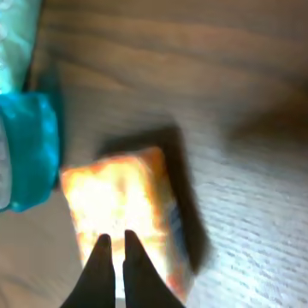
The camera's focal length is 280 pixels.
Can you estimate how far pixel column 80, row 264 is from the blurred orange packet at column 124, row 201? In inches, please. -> 3.8
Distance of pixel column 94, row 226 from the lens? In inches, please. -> 5.6
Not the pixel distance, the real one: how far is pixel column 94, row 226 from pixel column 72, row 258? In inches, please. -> 3.0
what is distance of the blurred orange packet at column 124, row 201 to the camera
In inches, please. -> 5.1
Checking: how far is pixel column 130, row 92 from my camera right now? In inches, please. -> 5.8
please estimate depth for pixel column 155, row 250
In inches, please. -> 5.0
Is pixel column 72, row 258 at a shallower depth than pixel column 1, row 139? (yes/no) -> no
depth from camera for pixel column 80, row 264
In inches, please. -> 7.7
